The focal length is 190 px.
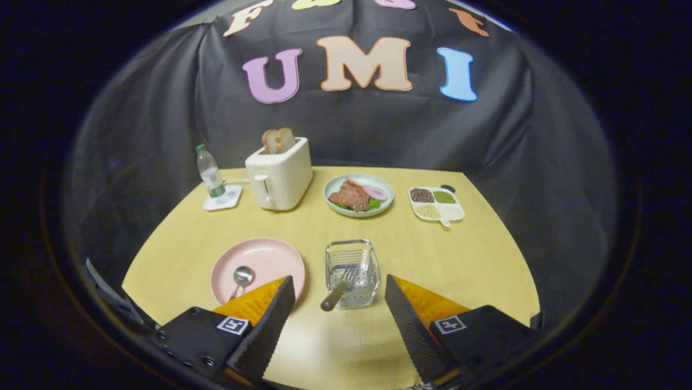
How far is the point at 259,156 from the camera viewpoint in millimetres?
456

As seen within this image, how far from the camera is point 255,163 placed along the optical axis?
1.408ft

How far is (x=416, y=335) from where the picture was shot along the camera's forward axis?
0.063 meters

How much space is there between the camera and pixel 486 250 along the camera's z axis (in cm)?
36.3

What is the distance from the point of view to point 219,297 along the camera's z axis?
25.7cm

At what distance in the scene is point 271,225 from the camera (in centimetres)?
47.1

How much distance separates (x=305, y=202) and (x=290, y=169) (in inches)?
5.39

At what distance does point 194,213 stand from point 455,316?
0.752 meters

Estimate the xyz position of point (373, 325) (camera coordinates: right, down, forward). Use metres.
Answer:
(0.047, 0.252, 0.241)

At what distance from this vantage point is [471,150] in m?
0.675

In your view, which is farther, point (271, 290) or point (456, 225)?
point (456, 225)

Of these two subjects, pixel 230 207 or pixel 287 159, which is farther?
pixel 230 207

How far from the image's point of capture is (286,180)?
467mm

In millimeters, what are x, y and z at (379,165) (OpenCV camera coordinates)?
(147, -146, 803)

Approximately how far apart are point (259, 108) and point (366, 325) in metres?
0.928

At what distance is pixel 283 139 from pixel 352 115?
0.331 meters

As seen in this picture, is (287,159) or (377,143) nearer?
(287,159)
